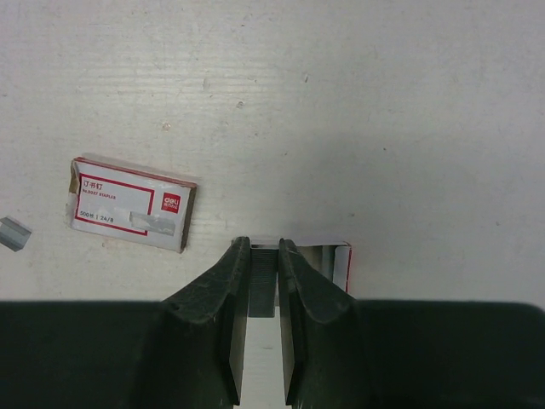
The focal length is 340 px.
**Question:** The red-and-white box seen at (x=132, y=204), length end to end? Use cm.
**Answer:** 6.8 cm

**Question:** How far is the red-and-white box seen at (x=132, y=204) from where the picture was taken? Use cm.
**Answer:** 18.2 cm

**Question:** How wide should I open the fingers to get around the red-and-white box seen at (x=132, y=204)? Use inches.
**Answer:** 1.7 in

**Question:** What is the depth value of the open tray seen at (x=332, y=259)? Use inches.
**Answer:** 7.8 in

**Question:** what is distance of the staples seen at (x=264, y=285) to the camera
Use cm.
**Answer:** 13.5 cm

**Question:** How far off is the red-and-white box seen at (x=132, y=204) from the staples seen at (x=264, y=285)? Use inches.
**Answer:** 3.6 in

